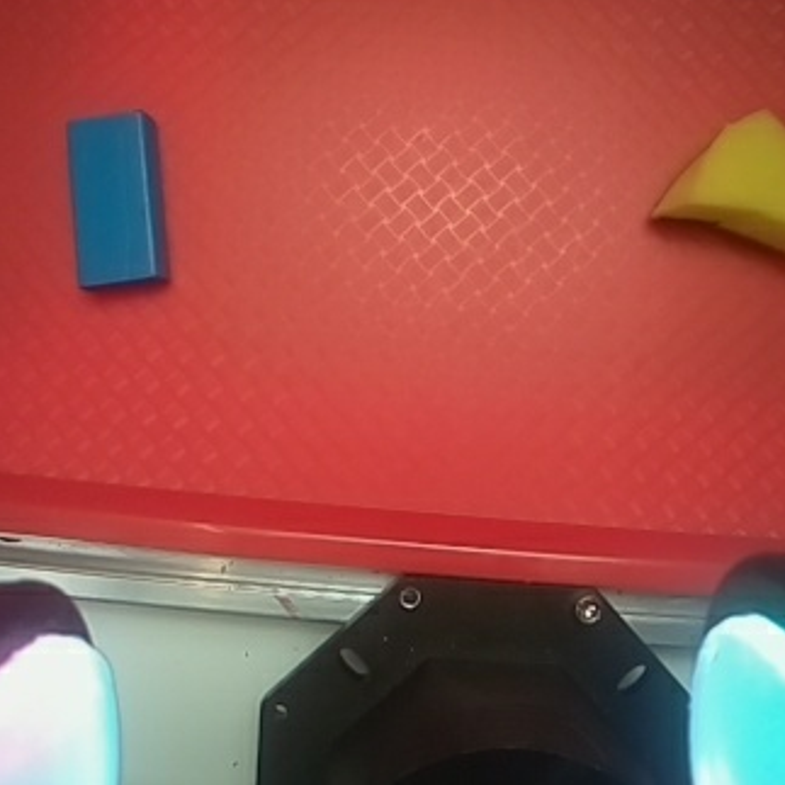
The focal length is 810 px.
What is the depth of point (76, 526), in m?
0.28
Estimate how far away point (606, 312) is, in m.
0.29
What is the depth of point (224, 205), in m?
0.30
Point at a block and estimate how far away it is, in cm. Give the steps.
Location: (117, 200)
Opposite edges: (110, 116), (123, 288)
Size in the image = sqrt((123 - 110)^2 + (288 - 116)^2) = 172 px
Actual size ≈ 6.3 cm
Depth = focal length * actual size / size in the image = 810 * 6.3 / 172 = 29.7 cm
